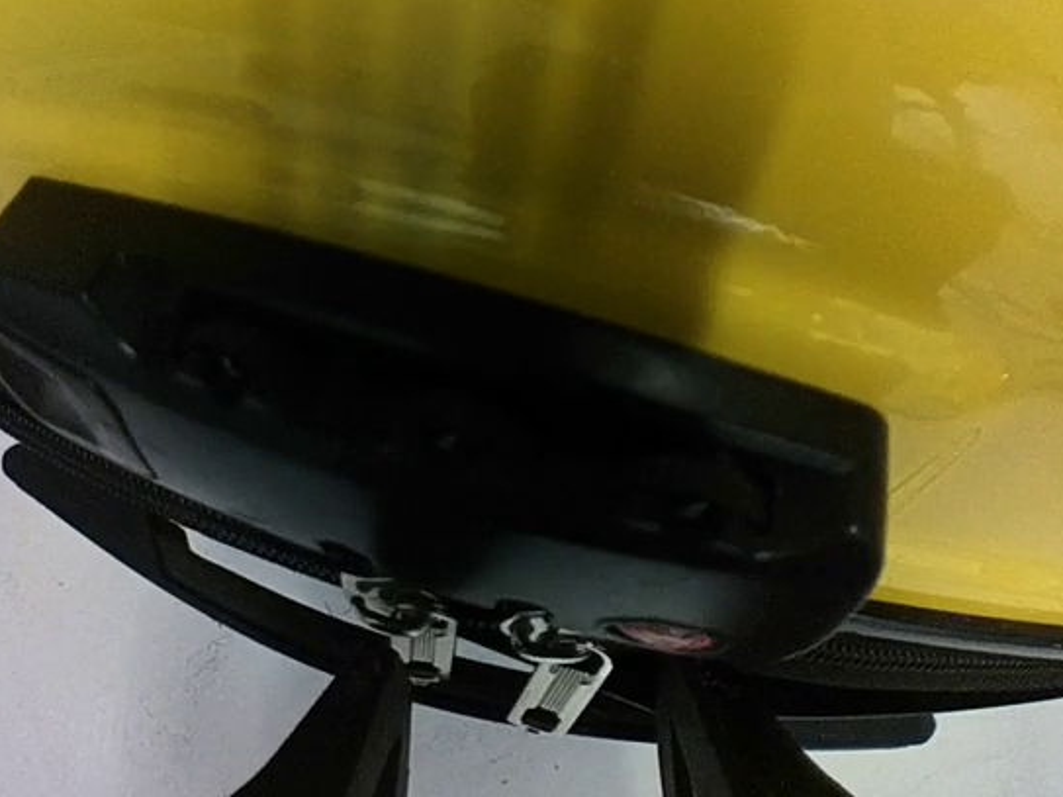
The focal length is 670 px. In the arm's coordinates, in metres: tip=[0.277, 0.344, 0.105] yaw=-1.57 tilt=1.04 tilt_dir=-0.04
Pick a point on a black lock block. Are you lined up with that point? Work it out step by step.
Black lock block: at (429, 388)
Going straight down, the gripper lands at: (534, 665)
Gap right in the picture: about -0.011 m
Gap up in the picture: about 0.011 m
Picture right, in the arm's axes = (cos(yaw), sin(yaw)) = (cos(-1.57), sin(-1.57)) = (0.001, -1.000)
Picture up, in the arm's axes = (-sin(yaw), cos(yaw)) = (1.000, 0.001)
Move = gap right * picture right + gap up * picture up = -0.011 * (0.001, -1.000) + 0.011 * (1.000, 0.001) = (0.011, 0.011) m
New position = tip + move = (0.277, 0.344) + (0.011, 0.011) = (0.288, 0.355) m
Length of the move = sqrt(0.011^2 + 0.011^2) = 0.016 m
Lined up (within 0.02 m)? 0.016 < 0.02, so yes
